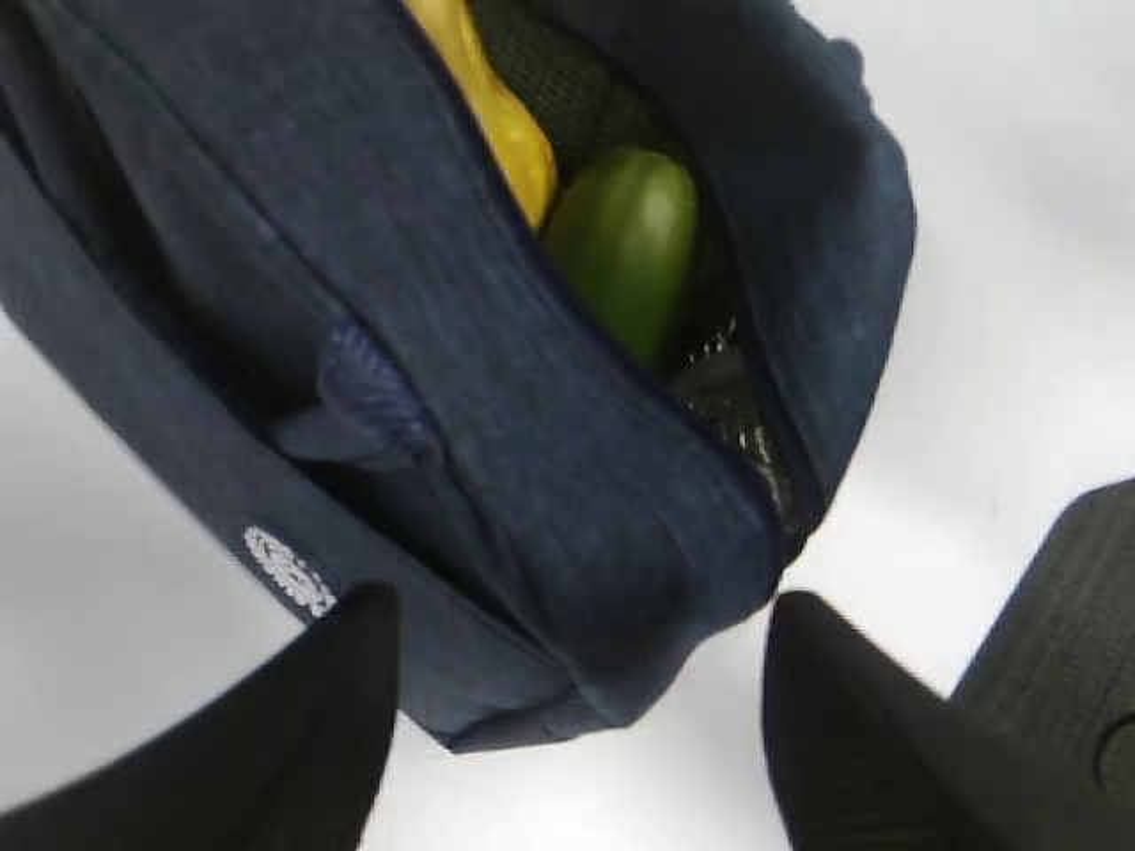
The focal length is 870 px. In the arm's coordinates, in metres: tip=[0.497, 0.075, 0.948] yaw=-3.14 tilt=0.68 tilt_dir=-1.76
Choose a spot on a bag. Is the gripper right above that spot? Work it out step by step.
Bag: pixel (273, 256)
Going straight down, the gripper lands at: (571, 655)
Gap right in the picture: about -0.045 m
Gap up in the picture: about 0.051 m
Picture right, in the arm's axes = (cos(yaw), sin(yaw)) = (cos(-3.14), sin(-3.14)) = (-1.000, -0.002)
Picture up, in the arm's axes = (-sin(yaw), cos(yaw)) = (0.002, -1.000)
Move = gap right * picture right + gap up * picture up = -0.045 * (-1.000, -0.002) + 0.051 * (0.002, -1.000) = (0.045, -0.051) m
Goal = tip + move = (0.497, 0.075) + (0.045, -0.051) = (0.542, 0.024) m
Length of the move = sqrt(0.045^2 + (-0.051)^2) = 0.068 m
Lined up (within 0.02 m)? 0.068 >= 0.02, so no
